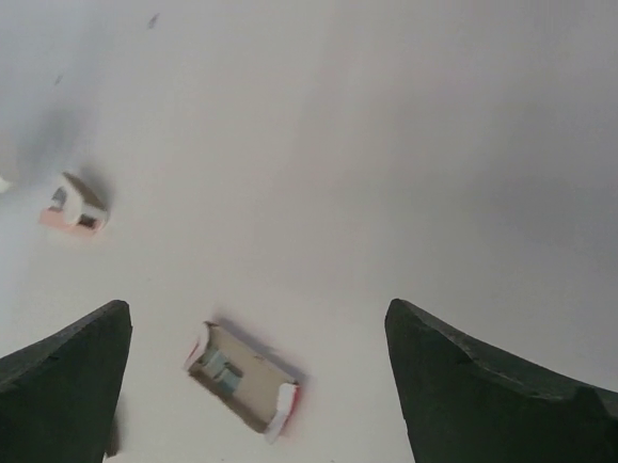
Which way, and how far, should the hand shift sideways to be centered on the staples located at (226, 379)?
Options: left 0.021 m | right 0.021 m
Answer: left 0.021 m
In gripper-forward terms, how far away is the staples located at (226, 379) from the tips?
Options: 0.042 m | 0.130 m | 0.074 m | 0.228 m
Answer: 0.042 m
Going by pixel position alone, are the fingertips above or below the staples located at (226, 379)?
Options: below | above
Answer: above
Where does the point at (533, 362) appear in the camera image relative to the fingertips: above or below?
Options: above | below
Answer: below
